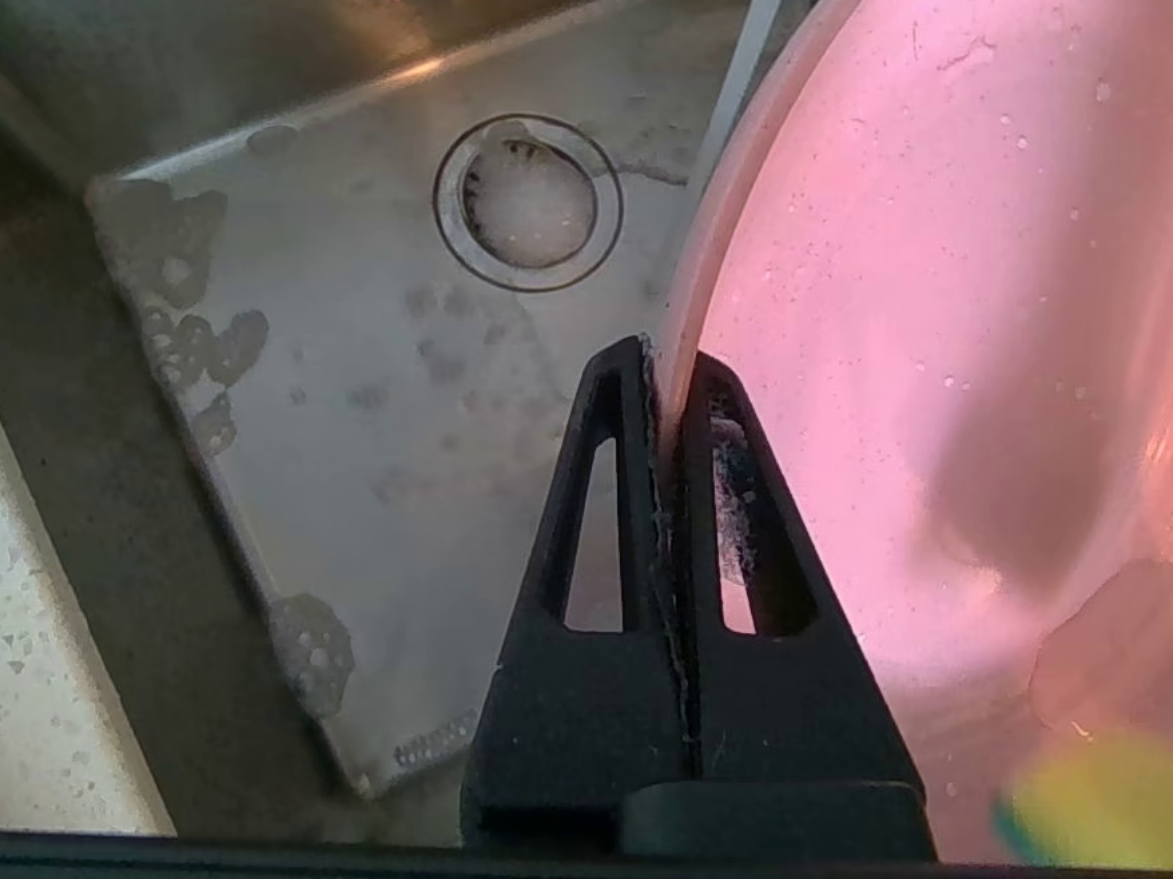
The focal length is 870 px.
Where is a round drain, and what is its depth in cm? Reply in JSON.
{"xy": [529, 189], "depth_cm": 54.5}
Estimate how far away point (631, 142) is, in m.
0.56
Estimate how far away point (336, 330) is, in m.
0.51
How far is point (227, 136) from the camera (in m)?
0.52
